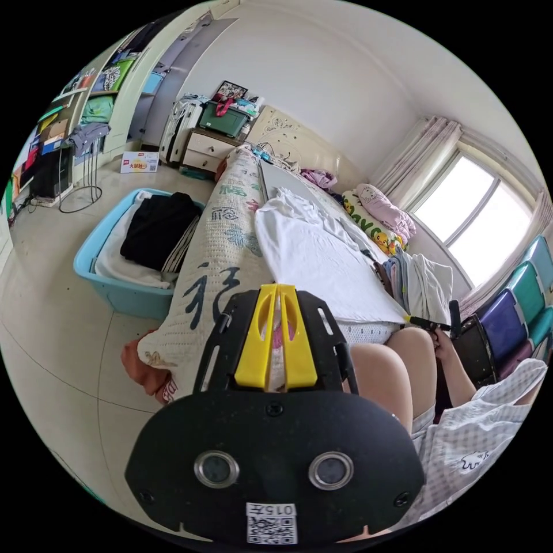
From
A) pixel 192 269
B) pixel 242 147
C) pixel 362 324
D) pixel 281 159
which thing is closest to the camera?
pixel 192 269

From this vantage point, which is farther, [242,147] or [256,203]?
[242,147]

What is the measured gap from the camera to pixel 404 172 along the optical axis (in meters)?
1.611

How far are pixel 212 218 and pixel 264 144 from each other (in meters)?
1.789

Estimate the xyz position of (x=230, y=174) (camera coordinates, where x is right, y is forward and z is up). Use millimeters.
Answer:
(-239, 667, 523)

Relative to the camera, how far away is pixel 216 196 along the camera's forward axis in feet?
1.482

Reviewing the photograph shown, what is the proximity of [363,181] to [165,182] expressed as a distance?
2.883 meters

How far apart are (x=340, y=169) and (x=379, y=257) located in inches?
73.56

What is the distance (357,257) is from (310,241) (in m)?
0.286

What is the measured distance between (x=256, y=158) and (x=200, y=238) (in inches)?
57.03

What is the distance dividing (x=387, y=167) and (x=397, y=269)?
2442 millimetres

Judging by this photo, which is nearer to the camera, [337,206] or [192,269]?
[192,269]

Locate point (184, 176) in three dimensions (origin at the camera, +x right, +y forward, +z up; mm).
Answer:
(-1044, 1360, 1145)

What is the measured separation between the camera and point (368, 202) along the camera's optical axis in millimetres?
1594

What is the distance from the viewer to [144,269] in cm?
41.1

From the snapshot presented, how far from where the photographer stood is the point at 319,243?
477mm

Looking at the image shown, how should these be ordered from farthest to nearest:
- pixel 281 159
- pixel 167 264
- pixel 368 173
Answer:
pixel 368 173 → pixel 281 159 → pixel 167 264

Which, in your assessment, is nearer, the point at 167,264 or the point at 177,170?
the point at 167,264

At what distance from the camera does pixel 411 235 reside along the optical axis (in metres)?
1.498

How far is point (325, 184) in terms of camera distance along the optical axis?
1946 millimetres

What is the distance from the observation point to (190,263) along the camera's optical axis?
0.833 ft

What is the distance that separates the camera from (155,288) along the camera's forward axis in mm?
359

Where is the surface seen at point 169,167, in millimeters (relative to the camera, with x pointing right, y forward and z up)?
(-1282, 1337, 1322)
